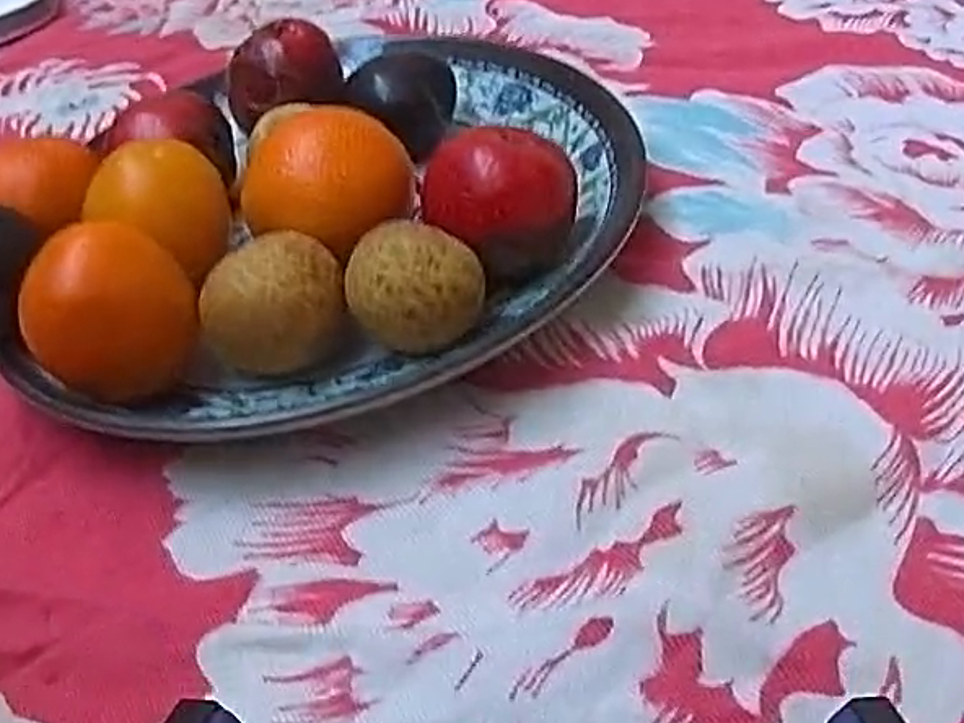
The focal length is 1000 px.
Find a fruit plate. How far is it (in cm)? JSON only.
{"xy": [515, 88], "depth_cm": 23.9}
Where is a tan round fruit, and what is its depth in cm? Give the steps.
Position in the image: (416, 287)
Edge pixels: (346, 288), (484, 288)
Span in the image = 484 - 346 = 138 px
Actual span ≈ 2.4 cm
Distance = focal length * actual span / span in the image = 1000 * 2.4 / 138 = 17.4 cm
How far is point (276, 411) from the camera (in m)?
0.165
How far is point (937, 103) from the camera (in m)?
0.244
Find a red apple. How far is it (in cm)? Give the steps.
Position in the image: (497, 191)
Edge pixels: (442, 143), (566, 246)
Span in the image = sqrt((566 - 442)^2 + (246 - 143)^2) = 161 px
Actual span ≈ 2.9 cm
Distance = focal length * actual span / span in the image = 1000 * 2.9 / 161 = 18.0 cm
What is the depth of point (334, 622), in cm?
14.8
